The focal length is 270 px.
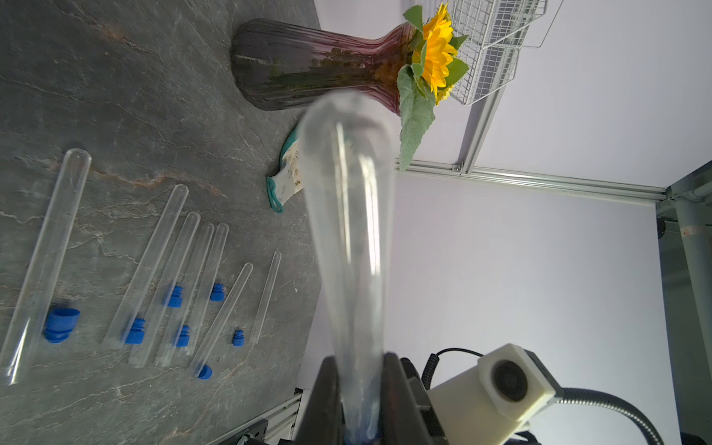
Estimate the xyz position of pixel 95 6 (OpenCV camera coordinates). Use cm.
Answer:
(-18.8, -14.7, 18.8)

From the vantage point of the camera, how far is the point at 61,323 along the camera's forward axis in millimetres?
190

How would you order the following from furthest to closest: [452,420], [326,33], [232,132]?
[232,132] → [326,33] → [452,420]

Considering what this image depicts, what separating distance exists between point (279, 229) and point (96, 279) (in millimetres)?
293

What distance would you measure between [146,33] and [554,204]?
1.02 meters

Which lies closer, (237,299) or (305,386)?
(237,299)

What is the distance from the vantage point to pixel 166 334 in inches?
11.42

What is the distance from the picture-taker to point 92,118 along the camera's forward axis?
0.648 feet

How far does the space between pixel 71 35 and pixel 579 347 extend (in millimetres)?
1049

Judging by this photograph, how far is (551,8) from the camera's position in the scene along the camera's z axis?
0.45 metres

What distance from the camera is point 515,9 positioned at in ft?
1.50

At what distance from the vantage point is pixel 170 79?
0.25 meters

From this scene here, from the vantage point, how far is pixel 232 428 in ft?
1.46

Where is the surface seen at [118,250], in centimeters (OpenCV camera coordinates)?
(-20.7, 2.2, 23.1)

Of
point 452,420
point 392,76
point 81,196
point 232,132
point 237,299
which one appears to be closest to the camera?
point 452,420

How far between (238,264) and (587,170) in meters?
0.96

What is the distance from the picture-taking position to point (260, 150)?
40.4 centimetres

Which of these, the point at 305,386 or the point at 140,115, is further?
the point at 305,386

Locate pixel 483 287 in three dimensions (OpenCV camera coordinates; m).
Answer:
(0.372, 0.177, 0.797)

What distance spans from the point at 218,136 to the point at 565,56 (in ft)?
2.07

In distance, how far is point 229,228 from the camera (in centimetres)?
36.4

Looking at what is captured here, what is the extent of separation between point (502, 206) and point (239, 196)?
80.1cm

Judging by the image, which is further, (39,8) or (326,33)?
(326,33)
